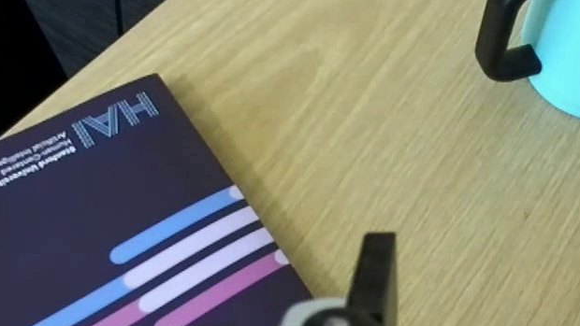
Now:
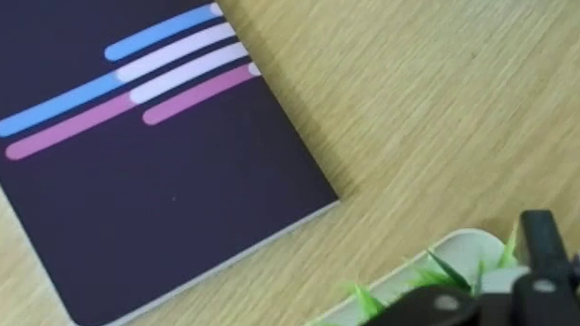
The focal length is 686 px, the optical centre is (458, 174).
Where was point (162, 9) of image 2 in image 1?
[175, 199]
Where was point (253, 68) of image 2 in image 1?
[281, 256]
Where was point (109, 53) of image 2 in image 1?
[115, 256]
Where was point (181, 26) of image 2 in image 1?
[196, 216]
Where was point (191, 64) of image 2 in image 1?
[209, 260]
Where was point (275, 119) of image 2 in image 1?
hidden
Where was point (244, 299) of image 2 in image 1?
out of view
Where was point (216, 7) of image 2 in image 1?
[236, 189]
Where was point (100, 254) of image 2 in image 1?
out of view
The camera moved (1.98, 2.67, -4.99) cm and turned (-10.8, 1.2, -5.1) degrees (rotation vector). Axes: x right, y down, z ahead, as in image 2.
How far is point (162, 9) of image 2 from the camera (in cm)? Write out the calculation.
Same point in image 1: (175, 199)
Lens distortion: small
With the camera's turn undone = (175, 199) rotated by (10.8, -1.2, 5.1) degrees = (158, 42)
Shift in y = 42 - 9 = 33 px
Pixels from centre = 42 - 174 = -132 px
Depth = (focal length * move down - pixels from centre * move ahead) / shift = (686 * 2.67 - (-132) * (-4.99)) / 33 = (1831.62 - 658.68) / 33 = 1172.94 / 33 = 35.5 cm
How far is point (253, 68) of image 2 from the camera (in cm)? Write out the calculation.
Same point in image 1: (281, 256)
Lens distortion: small
With the camera's turn undone = (281, 256) rotated by (10.8, -1.2, 5.1) degrees = (265, 110)
Shift in y = 110 - 68 = 42 px
Pixels from centre = 110 - 174 = -64 px
Depth = (focal length * move down - pixels from centre * move ahead) / shift = (686 * 2.67 - (-64) * (-4.99)) / 42 = (1831.62 - 319.36) / 42 = 1512.26 / 42 = 36.0 cm
